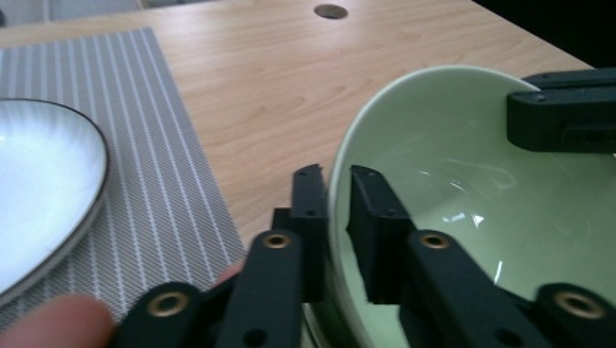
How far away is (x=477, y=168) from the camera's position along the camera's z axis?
0.493 feet

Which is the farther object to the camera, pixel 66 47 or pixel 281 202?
pixel 66 47

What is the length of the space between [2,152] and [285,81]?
0.24 m

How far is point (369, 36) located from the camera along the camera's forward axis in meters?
0.41

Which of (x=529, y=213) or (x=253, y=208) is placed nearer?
(x=529, y=213)

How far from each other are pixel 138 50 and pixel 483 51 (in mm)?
427

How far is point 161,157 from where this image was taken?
0.26 meters

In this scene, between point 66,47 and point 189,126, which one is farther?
point 66,47

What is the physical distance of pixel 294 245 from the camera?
0.07 metres

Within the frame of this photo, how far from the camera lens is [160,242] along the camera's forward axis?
0.687 feet

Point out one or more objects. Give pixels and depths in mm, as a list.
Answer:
- pale green bowl [467, 203]: 161 mm
- white plate [35, 190]: 221 mm

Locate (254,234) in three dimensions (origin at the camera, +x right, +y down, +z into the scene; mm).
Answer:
(-37, 42, 220)

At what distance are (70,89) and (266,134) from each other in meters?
0.20

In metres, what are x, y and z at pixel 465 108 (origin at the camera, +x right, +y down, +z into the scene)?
(0.061, -0.026, 0.123)

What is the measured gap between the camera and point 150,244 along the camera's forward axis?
8.21 inches

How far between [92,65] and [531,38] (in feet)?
1.86

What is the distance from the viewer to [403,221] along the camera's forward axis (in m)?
0.07

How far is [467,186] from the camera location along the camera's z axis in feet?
0.52
